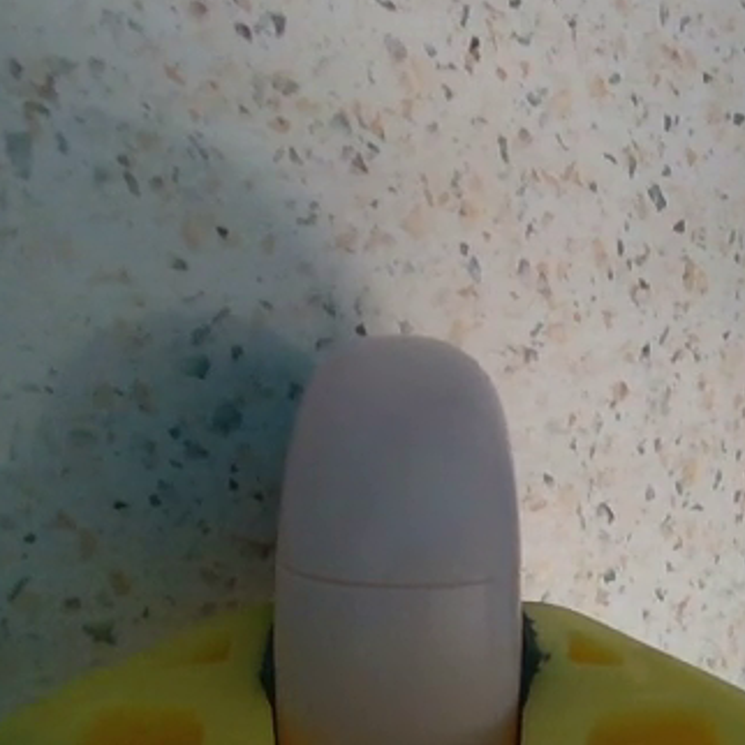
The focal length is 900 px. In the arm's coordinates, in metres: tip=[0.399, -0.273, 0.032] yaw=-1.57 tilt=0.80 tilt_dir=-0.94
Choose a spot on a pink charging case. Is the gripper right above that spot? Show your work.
Pink charging case: pixel (399, 588)
Going straight down, the gripper lands at: (293, 612)
Gap right in the image ≈ -0.014 m (measured in the arm's xy plane; from this camera angle, the point appears right of the landing spot)
Gap up in the image ≈ 0.015 m
Image right, in the arm's axes = (cos(yaw), sin(yaw)) = (cos(-1.57), sin(-1.57)) = (0.001, -1.000)
Image up, in the arm's axes = (-sin(yaw), cos(yaw)) = (1.000, 0.001)
Move = gap right * image right + gap up * image up = -0.014 * (0.001, -1.000) + 0.015 * (1.000, 0.001) = (0.015, 0.014) m
New position = tip + move = (0.399, -0.273) + (0.015, 0.014) = (0.414, -0.259) m
Length of the move = sqrt(0.015^2 + 0.014^2) = 0.021 m
Lined up (within 0.02 m)? 0.021 >= 0.02, so no
